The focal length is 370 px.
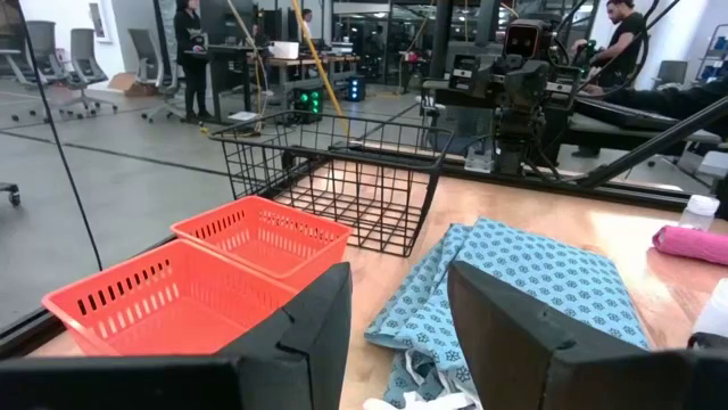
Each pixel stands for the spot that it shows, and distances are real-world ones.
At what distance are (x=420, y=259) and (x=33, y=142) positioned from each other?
458.0 centimetres

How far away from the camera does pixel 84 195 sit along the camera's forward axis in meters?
2.569

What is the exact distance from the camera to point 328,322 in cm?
7.1

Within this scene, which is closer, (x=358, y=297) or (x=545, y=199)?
(x=358, y=297)

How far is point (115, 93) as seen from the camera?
4.850 m

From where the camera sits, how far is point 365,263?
443 millimetres

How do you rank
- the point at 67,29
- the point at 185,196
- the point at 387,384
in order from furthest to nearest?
1. the point at 67,29
2. the point at 185,196
3. the point at 387,384

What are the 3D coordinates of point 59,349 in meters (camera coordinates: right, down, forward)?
(-0.250, 0.114, 0.296)

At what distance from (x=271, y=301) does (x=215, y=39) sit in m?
4.011

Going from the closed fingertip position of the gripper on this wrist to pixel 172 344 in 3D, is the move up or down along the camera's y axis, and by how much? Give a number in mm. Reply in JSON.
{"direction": "down", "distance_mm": 95}

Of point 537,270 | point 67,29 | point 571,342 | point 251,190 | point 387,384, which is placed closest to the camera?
point 571,342

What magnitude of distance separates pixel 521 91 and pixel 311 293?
1.723ft

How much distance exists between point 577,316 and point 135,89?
5.721m

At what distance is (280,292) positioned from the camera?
29.2 cm

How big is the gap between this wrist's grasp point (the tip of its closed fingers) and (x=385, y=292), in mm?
295

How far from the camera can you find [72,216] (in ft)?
7.522

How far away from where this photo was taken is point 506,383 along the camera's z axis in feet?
0.237

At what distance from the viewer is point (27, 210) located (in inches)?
92.09

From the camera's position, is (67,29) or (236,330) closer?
(236,330)

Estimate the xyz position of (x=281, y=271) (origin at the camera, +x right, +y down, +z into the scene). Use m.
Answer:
(-0.098, 0.072, 0.421)

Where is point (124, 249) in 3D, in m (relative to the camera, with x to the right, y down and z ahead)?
(-1.306, 0.222, 1.967)

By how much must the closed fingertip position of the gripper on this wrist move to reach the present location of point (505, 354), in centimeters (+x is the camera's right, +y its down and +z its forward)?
(1.7, 1.0, -3.7)

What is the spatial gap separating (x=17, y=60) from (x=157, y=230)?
3.154 metres

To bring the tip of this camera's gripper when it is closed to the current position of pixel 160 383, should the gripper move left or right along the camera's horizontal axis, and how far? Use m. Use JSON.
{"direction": "left", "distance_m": 0.030}

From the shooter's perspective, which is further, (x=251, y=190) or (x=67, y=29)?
(x=67, y=29)

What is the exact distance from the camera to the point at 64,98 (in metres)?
4.270

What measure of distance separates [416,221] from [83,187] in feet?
10.009
